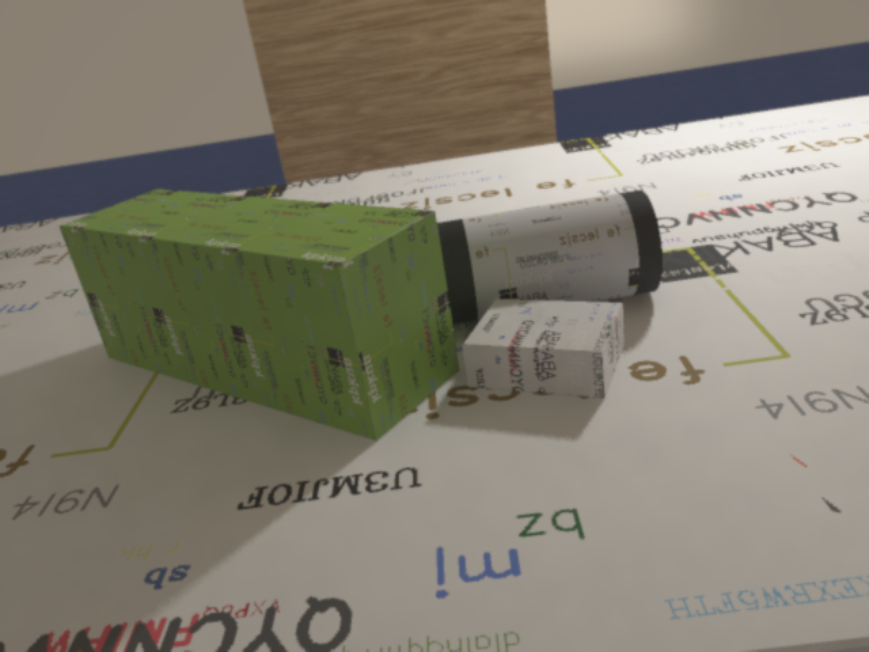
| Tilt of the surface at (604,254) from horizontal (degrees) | 75 deg |
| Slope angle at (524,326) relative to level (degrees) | 0 deg |
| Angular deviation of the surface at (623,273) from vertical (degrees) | 11 deg |
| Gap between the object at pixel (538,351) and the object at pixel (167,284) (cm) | 1 cm |
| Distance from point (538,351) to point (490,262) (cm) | 9 cm |
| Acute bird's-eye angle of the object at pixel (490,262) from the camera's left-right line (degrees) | 4 deg |
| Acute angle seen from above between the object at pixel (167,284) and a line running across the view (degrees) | 36 deg |
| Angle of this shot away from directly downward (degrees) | 64 deg |
